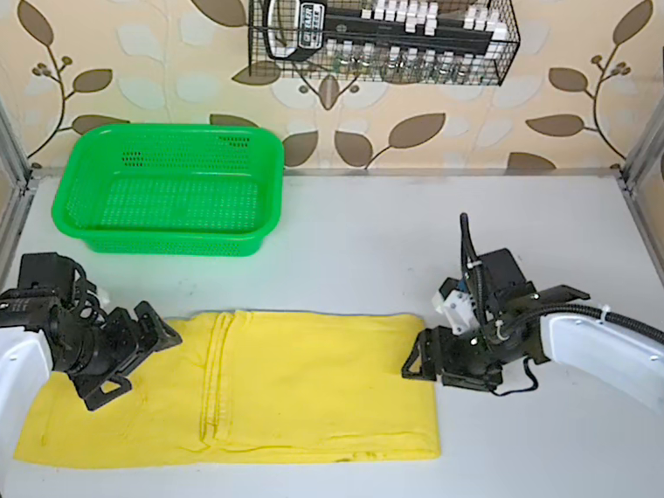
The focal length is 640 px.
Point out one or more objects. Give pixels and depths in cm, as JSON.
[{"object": "green plastic basket", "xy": [128, 188], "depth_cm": 120.5}]
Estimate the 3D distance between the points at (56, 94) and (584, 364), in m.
0.938
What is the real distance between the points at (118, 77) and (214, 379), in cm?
54.0
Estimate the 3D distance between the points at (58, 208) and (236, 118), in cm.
35.0
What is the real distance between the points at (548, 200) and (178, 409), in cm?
78.7
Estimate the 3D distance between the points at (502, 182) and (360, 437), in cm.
61.1
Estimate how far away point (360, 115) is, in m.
1.161
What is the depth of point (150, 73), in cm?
109.3
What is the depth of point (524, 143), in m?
1.211
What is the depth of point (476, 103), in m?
1.144
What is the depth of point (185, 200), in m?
1.184
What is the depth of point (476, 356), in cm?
79.6
